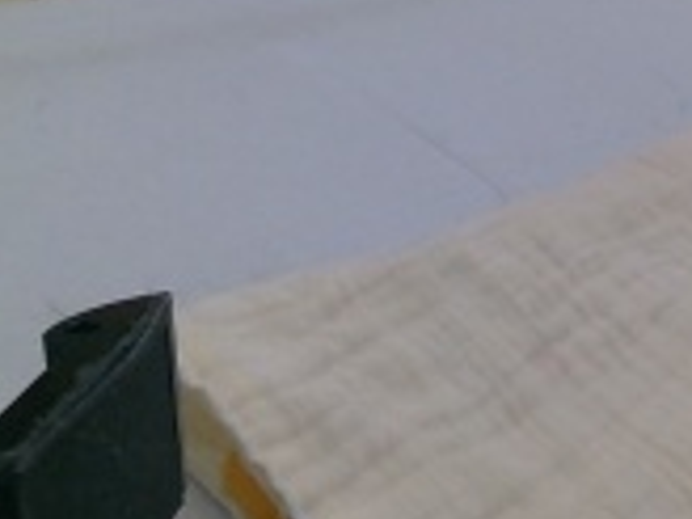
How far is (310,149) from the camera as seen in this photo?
0.315 meters

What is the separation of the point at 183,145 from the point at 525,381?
149 millimetres

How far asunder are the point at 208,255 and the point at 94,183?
0.050m

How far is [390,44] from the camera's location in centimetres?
39.8

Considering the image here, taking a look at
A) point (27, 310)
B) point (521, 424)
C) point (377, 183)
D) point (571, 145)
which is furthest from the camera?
point (571, 145)

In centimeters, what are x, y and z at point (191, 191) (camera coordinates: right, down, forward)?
(-4.6, -2.0, 28.7)

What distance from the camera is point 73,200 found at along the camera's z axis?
0.276 meters

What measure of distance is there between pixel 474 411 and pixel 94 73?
21.3 centimetres

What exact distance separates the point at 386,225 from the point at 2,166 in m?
0.118

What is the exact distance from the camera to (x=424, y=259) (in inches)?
9.35

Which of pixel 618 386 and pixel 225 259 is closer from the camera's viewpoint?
pixel 618 386

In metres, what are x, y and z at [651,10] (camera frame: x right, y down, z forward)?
(0.159, -0.129, 0.469)

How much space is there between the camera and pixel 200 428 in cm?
18.6

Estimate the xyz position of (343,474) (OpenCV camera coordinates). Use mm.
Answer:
(0, 42, 178)

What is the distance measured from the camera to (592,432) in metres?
0.210

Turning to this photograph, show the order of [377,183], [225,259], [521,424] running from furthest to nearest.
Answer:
1. [377,183]
2. [225,259]
3. [521,424]

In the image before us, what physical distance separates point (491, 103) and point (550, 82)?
0.040m

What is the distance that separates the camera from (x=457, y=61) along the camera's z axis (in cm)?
38.9

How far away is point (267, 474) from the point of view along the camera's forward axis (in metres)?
0.173

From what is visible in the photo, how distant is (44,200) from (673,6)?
0.354 metres

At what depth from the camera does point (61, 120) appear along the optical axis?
1.034 feet

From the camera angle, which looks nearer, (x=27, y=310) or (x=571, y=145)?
(x=27, y=310)
